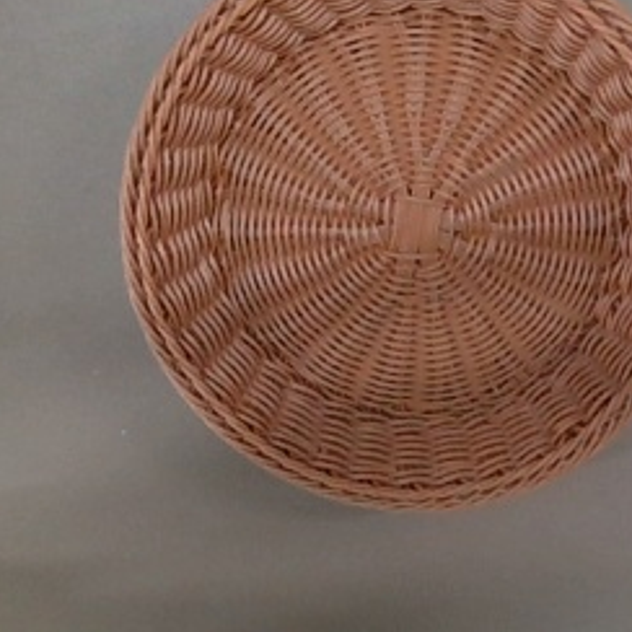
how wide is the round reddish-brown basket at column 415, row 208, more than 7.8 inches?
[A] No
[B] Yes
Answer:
B
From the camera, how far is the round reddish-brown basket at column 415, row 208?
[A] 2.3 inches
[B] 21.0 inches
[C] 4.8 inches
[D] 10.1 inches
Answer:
B
